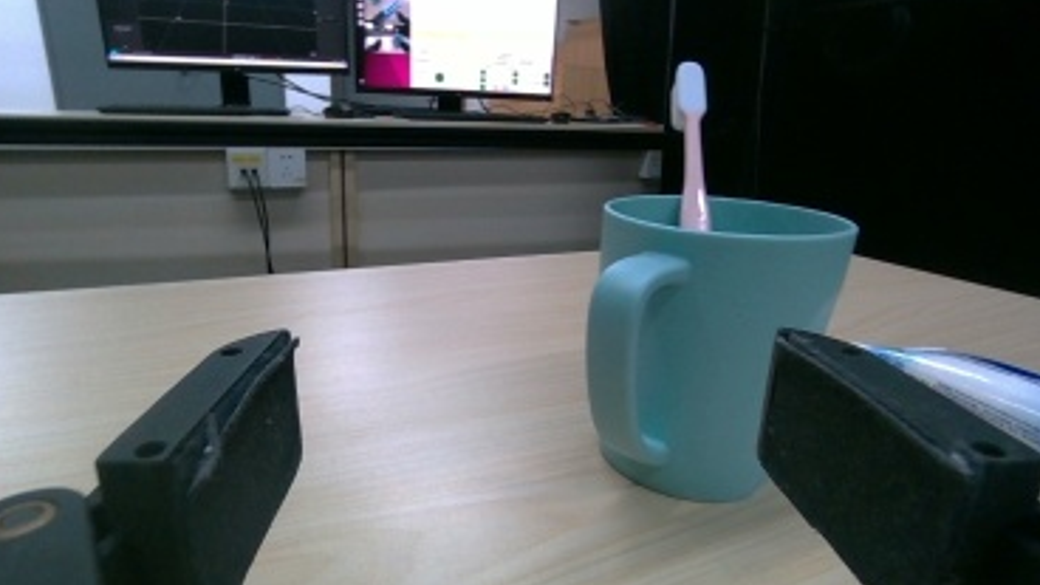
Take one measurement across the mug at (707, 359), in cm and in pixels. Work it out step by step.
Physical size: about 12.5 cm
Opposite edges: (685, 498), (734, 200)
Size in the image = sqrt((734 - 685)^2 + (498 - 200)^2) = 302 px
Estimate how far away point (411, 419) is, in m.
0.279
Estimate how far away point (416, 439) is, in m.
0.263
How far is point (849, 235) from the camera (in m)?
0.194
